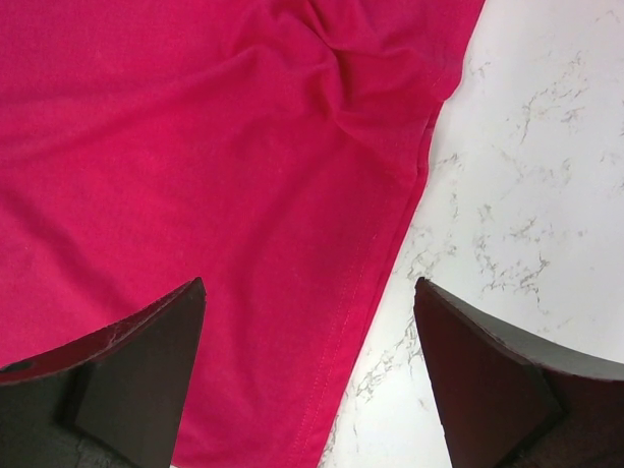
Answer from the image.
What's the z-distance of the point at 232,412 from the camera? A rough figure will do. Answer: roughly 26 cm
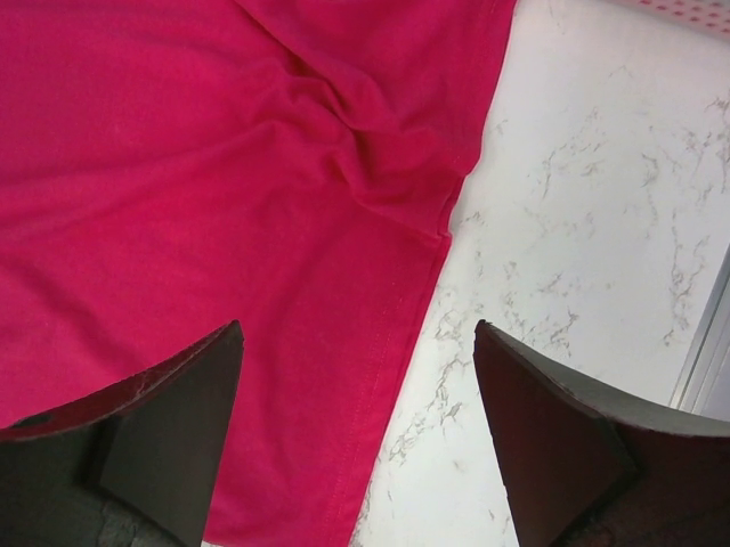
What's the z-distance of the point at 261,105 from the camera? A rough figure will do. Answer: roughly 25 cm
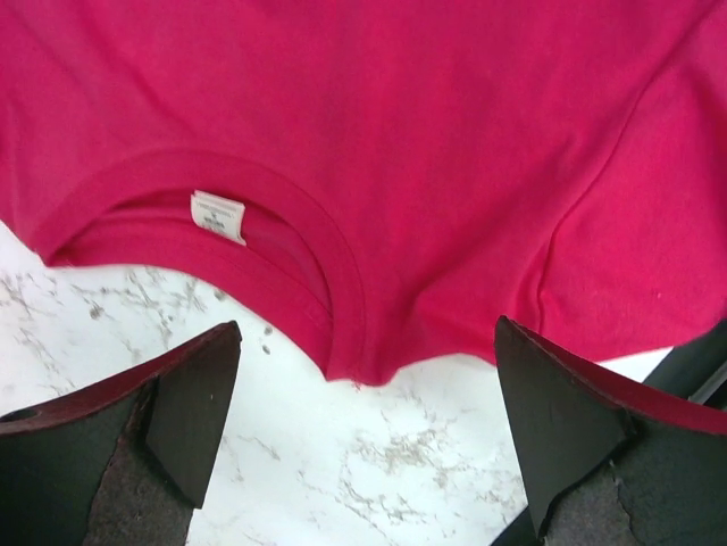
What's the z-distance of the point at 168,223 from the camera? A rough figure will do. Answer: roughly 24 cm
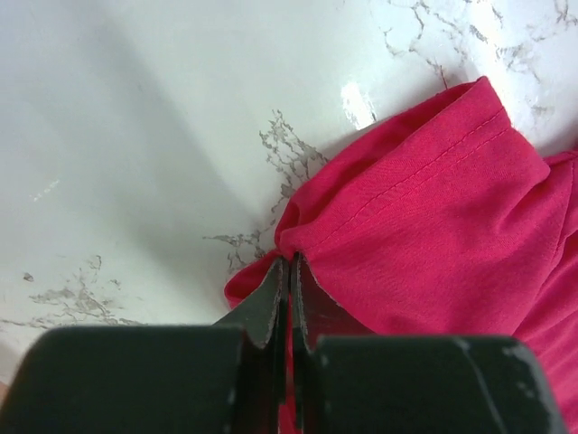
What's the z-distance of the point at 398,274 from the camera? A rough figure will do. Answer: roughly 15 cm
